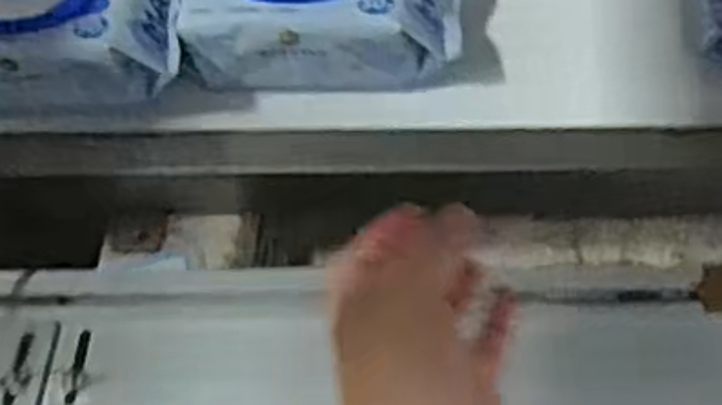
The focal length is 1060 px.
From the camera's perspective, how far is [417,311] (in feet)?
1.210

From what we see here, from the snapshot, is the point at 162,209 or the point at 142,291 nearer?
the point at 142,291

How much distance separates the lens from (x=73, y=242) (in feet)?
2.432

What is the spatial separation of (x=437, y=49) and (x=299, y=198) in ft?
0.541

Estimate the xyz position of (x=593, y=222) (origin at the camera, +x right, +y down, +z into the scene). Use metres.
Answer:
(0.179, 0.015, 0.807)

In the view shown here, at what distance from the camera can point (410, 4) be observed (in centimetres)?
69.8

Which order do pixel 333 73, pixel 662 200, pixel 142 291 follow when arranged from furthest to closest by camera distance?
pixel 662 200, pixel 333 73, pixel 142 291

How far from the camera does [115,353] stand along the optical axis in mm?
591

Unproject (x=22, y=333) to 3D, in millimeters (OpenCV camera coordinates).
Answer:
(-181, 71, 598)

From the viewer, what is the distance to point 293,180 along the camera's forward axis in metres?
0.783

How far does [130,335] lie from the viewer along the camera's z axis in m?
0.601

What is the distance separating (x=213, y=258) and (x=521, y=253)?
22.2 centimetres

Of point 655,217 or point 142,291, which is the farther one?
point 655,217

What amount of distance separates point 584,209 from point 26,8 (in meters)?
0.418

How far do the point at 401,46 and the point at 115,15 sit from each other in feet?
0.593

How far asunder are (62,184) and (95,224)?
3.4 cm

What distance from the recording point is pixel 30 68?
0.717 metres

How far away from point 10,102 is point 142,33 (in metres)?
0.099

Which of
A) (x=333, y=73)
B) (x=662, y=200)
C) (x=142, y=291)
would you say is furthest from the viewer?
(x=662, y=200)

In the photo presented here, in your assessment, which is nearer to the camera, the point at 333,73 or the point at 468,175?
the point at 333,73

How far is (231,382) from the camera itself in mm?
582

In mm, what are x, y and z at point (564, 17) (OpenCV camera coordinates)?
(143, -131, 740)

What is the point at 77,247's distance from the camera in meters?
0.742
